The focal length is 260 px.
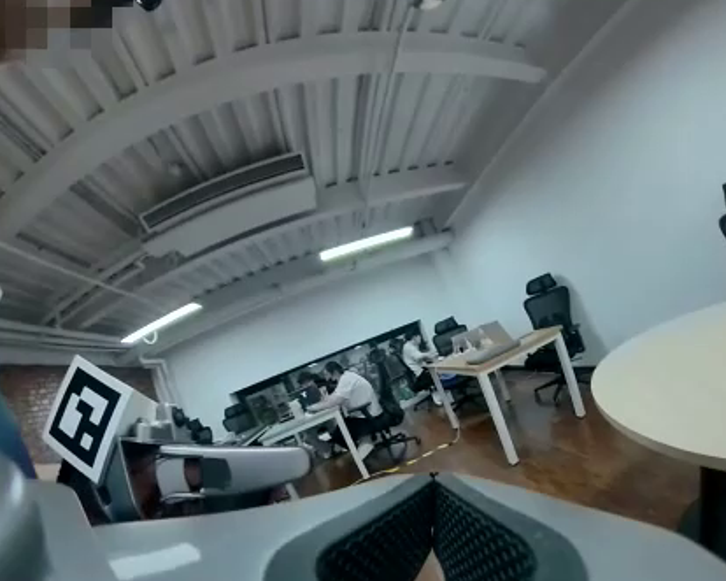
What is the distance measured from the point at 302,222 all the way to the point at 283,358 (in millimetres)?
2237

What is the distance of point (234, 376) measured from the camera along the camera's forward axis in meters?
3.956

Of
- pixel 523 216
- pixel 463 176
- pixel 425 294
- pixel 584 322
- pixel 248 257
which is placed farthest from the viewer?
pixel 425 294

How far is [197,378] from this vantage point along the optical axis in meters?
3.940

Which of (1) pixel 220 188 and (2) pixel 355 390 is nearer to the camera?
(1) pixel 220 188

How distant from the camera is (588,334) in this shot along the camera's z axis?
1.818m

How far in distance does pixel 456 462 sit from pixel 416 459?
45.4 cm

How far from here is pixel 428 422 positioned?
8.761 feet

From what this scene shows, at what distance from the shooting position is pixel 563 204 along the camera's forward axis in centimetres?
181.9

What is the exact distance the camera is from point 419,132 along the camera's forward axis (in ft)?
7.748

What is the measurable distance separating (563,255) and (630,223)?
71.6 centimetres

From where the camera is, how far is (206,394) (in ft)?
12.764

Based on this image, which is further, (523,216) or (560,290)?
(523,216)

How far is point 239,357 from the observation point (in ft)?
13.184

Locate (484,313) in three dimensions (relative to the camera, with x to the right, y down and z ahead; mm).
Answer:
(1749, 292, 3546)

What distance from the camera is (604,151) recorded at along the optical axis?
1.326m

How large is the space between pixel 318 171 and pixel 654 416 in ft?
9.277

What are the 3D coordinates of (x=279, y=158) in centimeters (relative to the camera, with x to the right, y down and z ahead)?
(-63.6, -96.7, 196.6)

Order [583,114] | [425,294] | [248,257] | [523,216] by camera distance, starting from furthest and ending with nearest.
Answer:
[425,294]
[248,257]
[523,216]
[583,114]

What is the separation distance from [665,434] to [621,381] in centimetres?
29.3

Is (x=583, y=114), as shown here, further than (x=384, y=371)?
No

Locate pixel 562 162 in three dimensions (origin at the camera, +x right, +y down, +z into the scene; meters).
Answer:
(1.520, -1.143, 1.718)

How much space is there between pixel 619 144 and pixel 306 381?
3.661 meters
